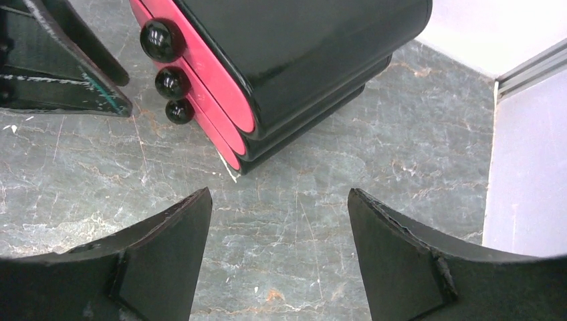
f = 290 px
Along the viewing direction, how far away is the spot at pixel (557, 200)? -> I'd estimate 0.359 m.
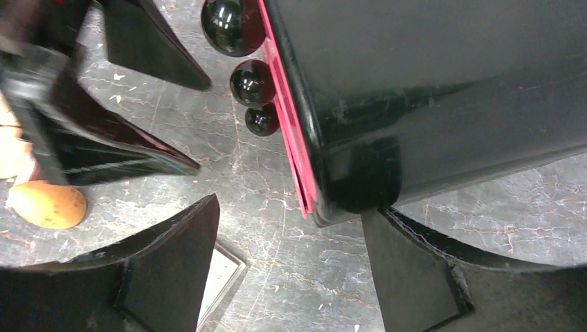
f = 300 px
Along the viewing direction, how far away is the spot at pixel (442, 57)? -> I'd estimate 0.097 m.
